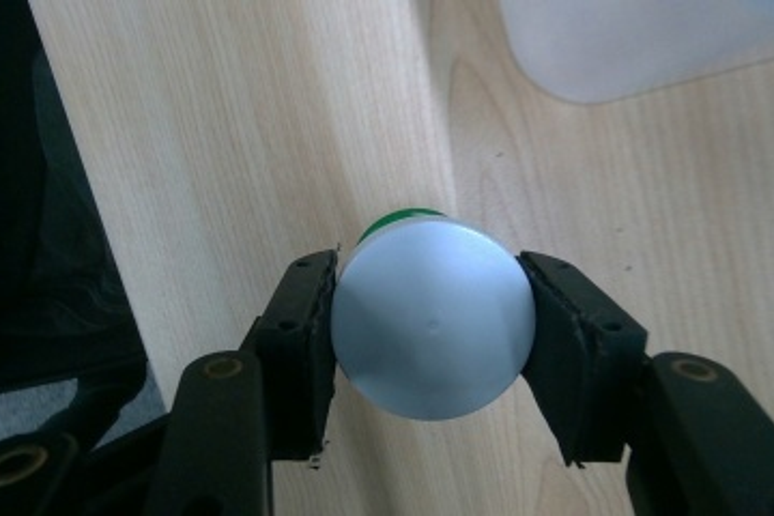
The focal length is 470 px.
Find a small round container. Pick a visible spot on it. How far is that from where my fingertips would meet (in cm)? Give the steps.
Where the fingertips would meet: pixel (423, 284), depth ≈ 11.2 cm
Small round container: pixel (433, 330), depth ≈ 8.4 cm
Ahead = object depth - fingertip depth = 8.4 - 11.2 = -2.8 cm
Right of the fingertips ≈ 0.0 cm
Down from the fingertips ≈ 0.7 cm
Distance = √(ahead² + right² + down²) = √((-2.8)² + 0.0² + 0.7²) = 2.9 cm
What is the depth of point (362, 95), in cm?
15.7
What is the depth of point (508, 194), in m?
0.16
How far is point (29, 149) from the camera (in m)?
0.23
